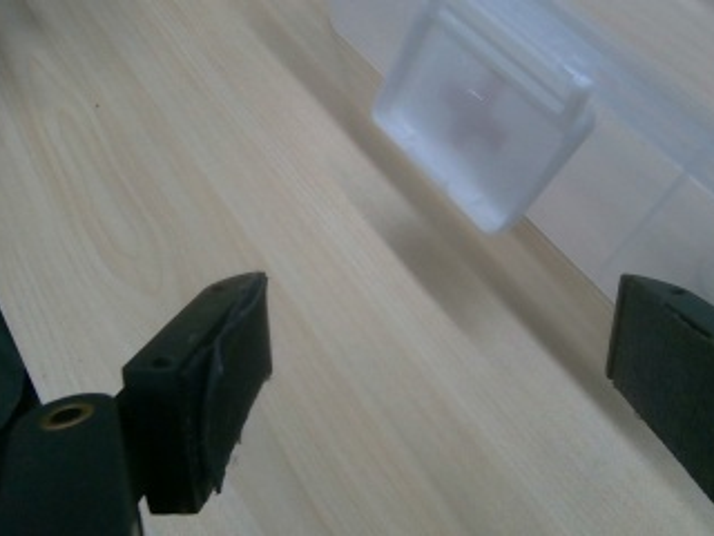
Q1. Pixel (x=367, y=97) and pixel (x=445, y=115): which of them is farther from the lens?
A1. I'd go with pixel (x=367, y=97).

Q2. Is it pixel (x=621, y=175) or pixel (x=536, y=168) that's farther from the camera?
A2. That's pixel (x=621, y=175).

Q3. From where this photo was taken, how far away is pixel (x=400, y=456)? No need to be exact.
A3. Pixel (x=400, y=456) sits about 18cm away.

